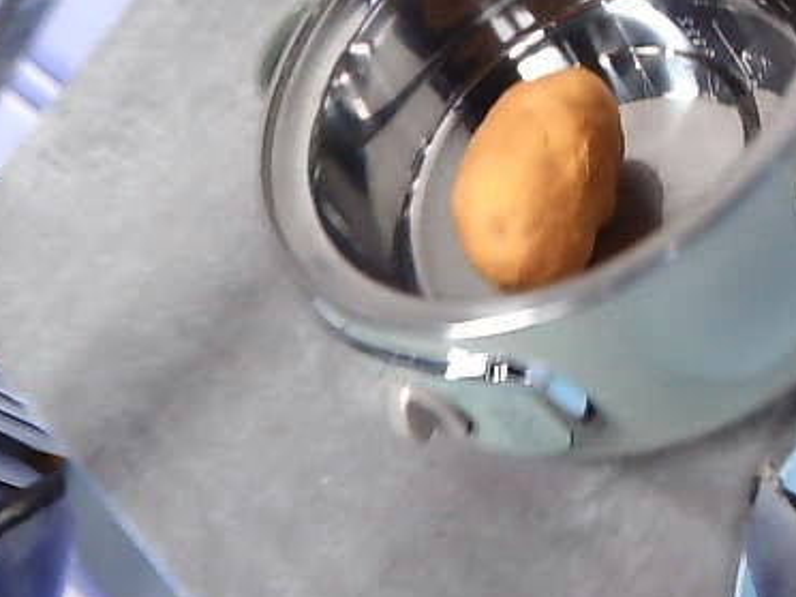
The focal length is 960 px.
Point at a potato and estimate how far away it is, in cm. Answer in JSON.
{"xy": [540, 176], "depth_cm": 37.1}
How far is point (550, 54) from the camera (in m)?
0.46
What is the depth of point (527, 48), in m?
0.46
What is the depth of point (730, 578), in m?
0.37
